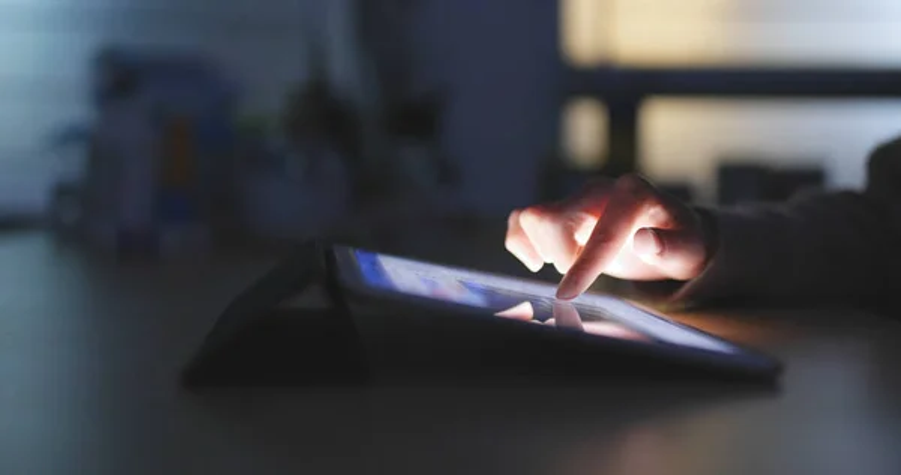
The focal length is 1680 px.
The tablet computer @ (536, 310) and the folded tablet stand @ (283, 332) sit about 12 cm from each other.
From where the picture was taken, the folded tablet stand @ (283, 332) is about 78 cm away.
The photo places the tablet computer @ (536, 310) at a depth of 79 cm.
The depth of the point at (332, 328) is 79 cm.
